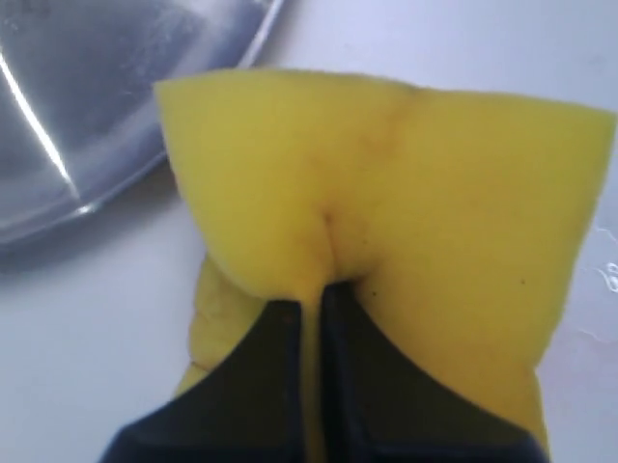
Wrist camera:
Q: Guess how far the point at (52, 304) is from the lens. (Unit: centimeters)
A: Roughly 17 cm from the viewpoint.
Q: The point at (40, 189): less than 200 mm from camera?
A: Yes
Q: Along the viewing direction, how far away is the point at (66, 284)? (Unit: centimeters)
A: Roughly 17 cm from the viewpoint.
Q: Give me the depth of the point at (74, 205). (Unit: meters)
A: 0.17 m or so.
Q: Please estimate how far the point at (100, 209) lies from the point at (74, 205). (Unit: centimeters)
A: Roughly 1 cm in a straight line.
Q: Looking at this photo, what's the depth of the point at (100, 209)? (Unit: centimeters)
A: 17 cm.
